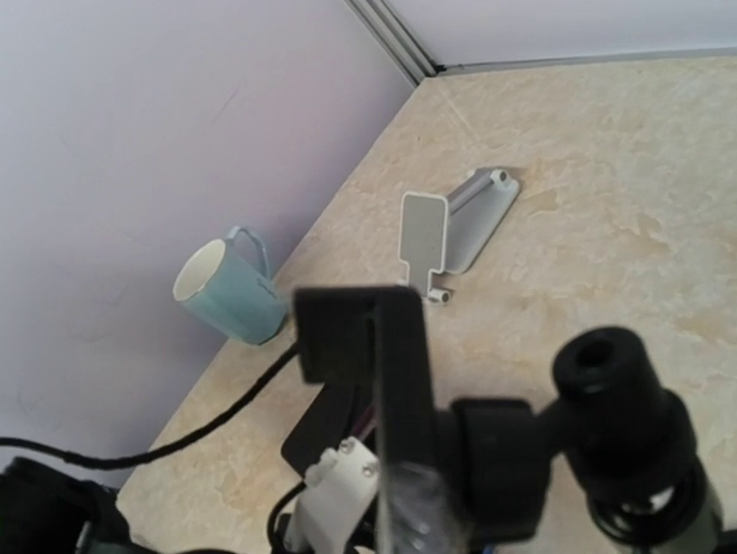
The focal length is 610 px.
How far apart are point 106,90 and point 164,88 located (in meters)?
0.071

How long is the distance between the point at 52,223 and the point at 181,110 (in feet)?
0.673

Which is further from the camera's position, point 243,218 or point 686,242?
point 243,218

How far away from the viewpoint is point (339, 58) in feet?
2.711

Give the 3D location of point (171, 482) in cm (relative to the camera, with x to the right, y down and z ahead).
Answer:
(-21.9, 22.9, 64.3)

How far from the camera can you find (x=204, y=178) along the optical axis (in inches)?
29.41

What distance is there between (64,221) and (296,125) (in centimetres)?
32.6

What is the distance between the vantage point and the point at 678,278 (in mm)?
402

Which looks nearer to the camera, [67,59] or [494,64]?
[67,59]

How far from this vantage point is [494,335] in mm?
482

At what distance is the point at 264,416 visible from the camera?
1.999 feet

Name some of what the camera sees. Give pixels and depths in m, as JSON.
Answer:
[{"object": "mug", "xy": [225, 293], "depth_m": 0.626}]

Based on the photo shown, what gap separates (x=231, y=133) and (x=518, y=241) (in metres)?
0.409

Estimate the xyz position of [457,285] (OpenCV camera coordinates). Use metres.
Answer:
(0.079, 0.008, 0.545)

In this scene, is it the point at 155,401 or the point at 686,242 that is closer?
the point at 686,242

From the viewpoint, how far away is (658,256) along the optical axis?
42.5cm

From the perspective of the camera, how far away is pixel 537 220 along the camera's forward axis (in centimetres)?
53.0

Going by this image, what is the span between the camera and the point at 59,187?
0.648 metres
